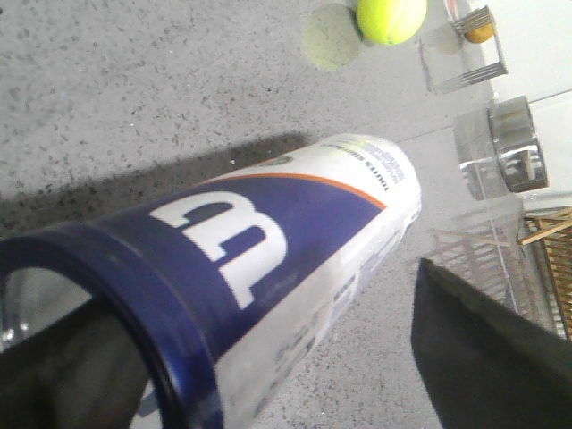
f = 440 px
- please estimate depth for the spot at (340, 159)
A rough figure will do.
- ~8 inches.
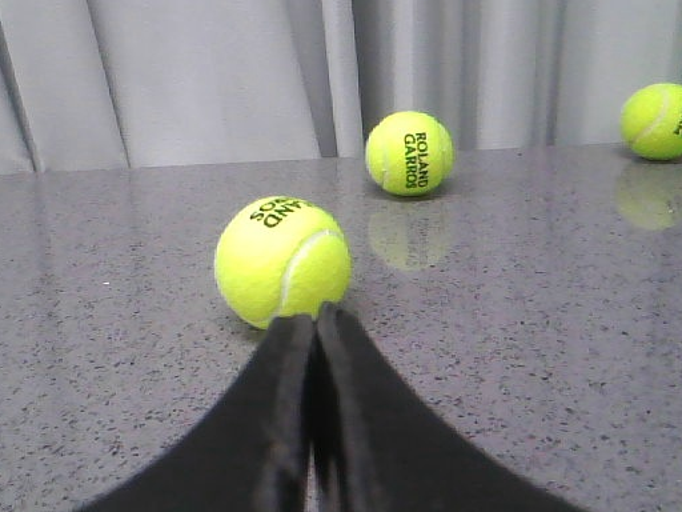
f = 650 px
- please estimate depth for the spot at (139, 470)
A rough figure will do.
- ~10 inches.
